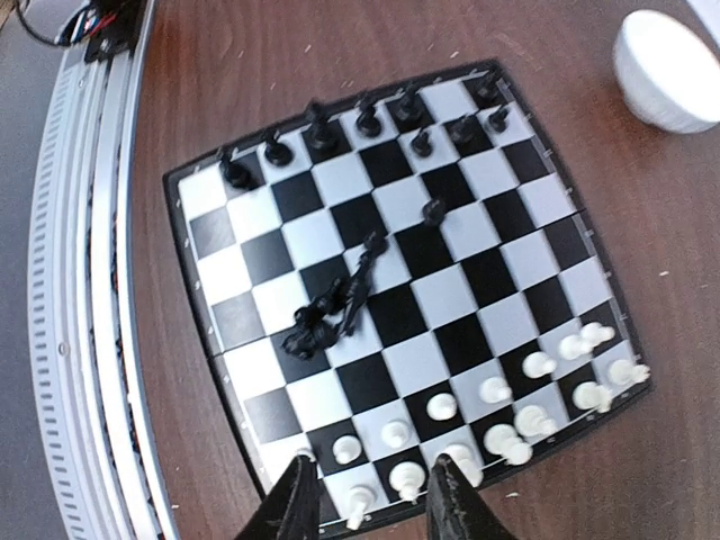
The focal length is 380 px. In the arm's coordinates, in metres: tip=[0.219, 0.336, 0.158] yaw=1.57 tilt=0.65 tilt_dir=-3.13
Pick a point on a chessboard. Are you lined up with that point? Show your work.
Chessboard: pixel (493, 314)
Going straight down, the gripper lands at: (374, 409)
Offset right in the picture ≈ 0.075 m
Offset up in the picture ≈ 0.054 m
Picture right, in the arm's axes = (cos(yaw), sin(yaw)) = (cos(1.57), sin(1.57)) = (0.001, 1.000)
Picture up, in the arm's axes = (-sin(yaw), cos(yaw)) = (-1.000, 0.001)
Move = offset right × picture right + offset up × picture up = 0.075 × (0.001, 1.000) + 0.054 × (-1.000, 0.001) = (-0.054, 0.075) m
Target = tip + move = (0.219, 0.336) + (-0.054, 0.075) = (0.165, 0.411) m
Distance to move = √((-0.054)² + 0.075²) = 0.092 m
Lined up (within 0.02 m)? 0.092 ≥ 0.02, so no
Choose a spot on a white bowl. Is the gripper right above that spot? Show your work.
White bowl: pixel (666, 68)
Going straight down, the gripper lands at: (374, 409)
Offset right in the picture ≈ 0.246 m
Offset up in the picture ≈ 0.234 m
Picture right, in the arm's axes = (cos(yaw), sin(yaw)) = (cos(1.57), sin(1.57)) = (0.001, 1.000)
Picture up, in the arm's axes = (-sin(yaw), cos(yaw)) = (-1.000, 0.001)
Move = offset right × picture right + offset up × picture up = 0.246 × (0.001, 1.000) + 0.234 × (-1.000, 0.001) = (-0.234, 0.246) m
Target = tip + move = (0.219, 0.336) + (-0.234, 0.246) = (-0.015, 0.582) m
Distance to move = √((-0.234)² + 0.246²) = 0.340 m
Lined up (within 0.02 m)? 0.340 ≥ 0.02, so no
